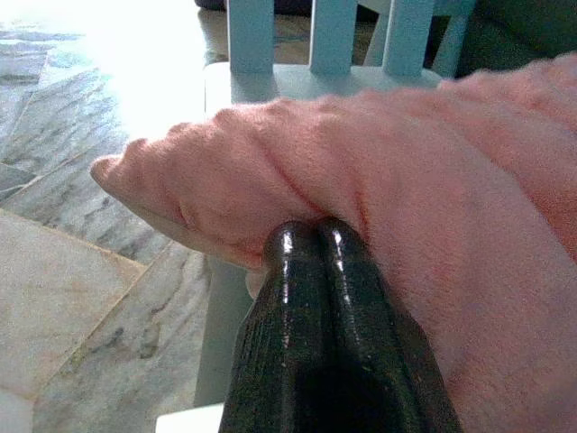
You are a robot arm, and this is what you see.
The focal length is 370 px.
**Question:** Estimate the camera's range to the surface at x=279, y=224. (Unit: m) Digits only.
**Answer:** 0.100

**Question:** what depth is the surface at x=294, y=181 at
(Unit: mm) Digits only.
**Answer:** 96

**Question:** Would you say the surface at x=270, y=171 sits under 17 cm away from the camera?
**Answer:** yes

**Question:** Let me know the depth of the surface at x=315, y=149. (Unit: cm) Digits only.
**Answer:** 9.6

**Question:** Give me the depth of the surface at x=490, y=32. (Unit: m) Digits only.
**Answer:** 0.930

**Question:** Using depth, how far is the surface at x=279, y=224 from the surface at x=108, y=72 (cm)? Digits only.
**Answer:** 119.5

